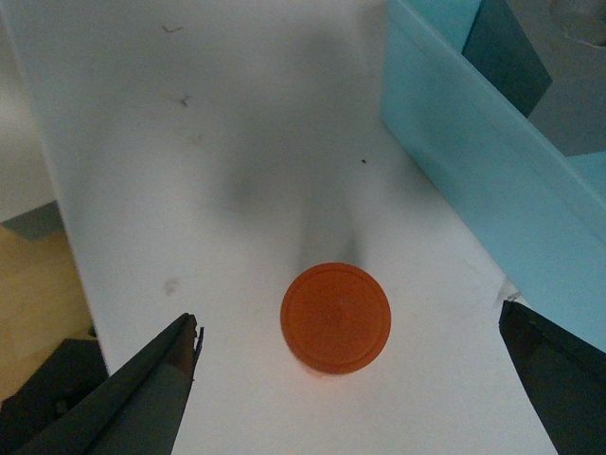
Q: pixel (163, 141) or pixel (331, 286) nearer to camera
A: pixel (331, 286)
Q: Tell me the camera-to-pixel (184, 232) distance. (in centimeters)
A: 24.8 centimetres
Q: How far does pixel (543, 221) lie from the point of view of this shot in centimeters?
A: 17.9 centimetres
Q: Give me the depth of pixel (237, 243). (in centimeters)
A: 24.5 centimetres
